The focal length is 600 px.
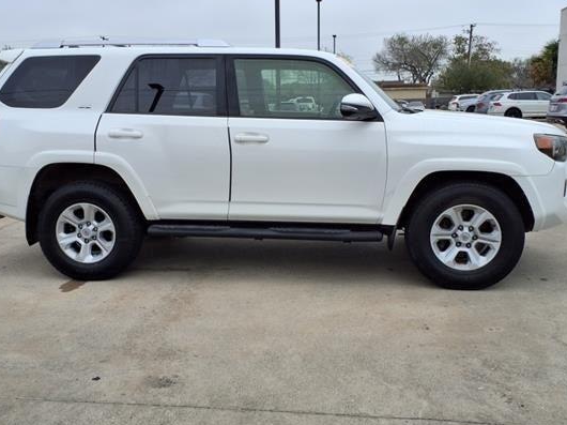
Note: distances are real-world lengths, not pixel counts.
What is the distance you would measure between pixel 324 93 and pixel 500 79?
198ft

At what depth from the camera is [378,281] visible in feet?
16.1

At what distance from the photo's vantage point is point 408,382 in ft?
10.6

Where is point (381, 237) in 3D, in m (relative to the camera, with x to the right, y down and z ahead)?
(0.75, 0.19, 4.63)

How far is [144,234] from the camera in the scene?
501 centimetres

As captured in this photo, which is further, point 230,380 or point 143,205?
point 143,205

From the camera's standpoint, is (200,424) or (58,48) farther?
(58,48)

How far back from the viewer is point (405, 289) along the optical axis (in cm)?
468

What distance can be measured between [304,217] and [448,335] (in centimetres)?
143

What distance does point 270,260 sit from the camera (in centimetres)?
552

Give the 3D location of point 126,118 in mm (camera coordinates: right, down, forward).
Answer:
(-1241, -745, 4671)

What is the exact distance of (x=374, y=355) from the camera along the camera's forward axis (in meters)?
3.56

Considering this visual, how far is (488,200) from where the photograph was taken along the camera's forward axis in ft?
14.6

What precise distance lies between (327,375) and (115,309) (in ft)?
5.83

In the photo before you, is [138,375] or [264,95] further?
[264,95]

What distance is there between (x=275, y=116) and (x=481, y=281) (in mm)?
2014

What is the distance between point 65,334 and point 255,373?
4.55 feet

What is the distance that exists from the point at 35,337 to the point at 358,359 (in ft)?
6.85

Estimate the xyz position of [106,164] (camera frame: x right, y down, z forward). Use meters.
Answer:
(-1.40, -0.38, 4.66)

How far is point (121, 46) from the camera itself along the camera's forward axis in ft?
16.0

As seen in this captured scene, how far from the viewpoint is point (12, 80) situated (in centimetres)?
489
